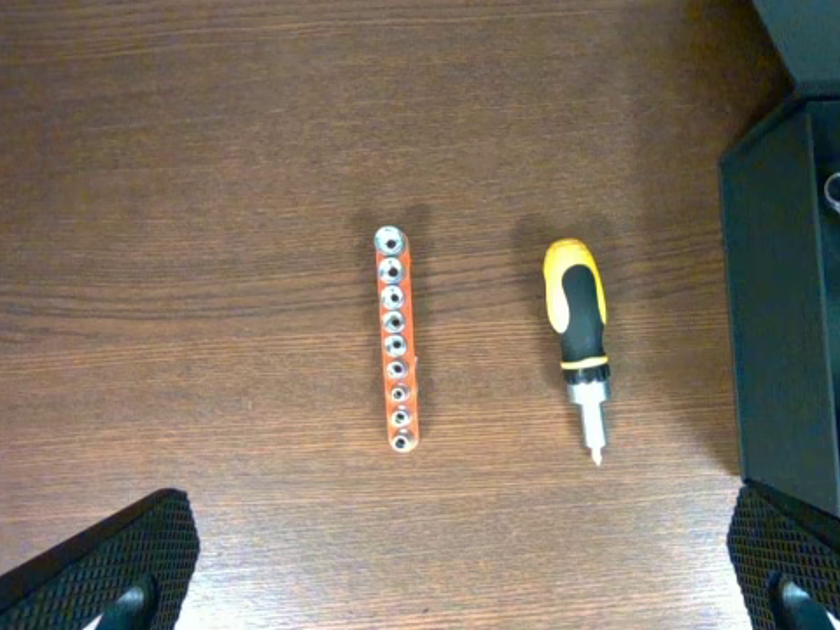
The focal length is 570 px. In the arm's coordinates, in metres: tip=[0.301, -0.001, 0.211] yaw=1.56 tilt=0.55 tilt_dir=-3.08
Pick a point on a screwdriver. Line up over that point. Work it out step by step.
Screwdriver: at (576, 296)
Going straight down, the gripper lands at: (482, 413)
Gap right in the image ≈ 0.047 m
Gap up in the image ≈ 0.062 m
Image right, in the arm's axes = (cos(yaw), sin(yaw)) = (cos(1.56), sin(1.56)) = (0.011, 1.000)
Image up, in the arm's axes = (-sin(yaw), cos(yaw)) = (-1.000, 0.011)
Move = gap right × image right + gap up × image up = 0.047 × (0.011, 1.000) + 0.062 × (-1.000, 0.011) = (-0.061, 0.048) m
Target = tip + move = (0.301, -0.001) + (-0.061, 0.048) = (0.240, 0.047) m
Length of the move = √((-0.061)² + 0.048²) = 0.078 m
Lined up before moving (within 0.02 m)? 0.078 ≥ 0.02, so no
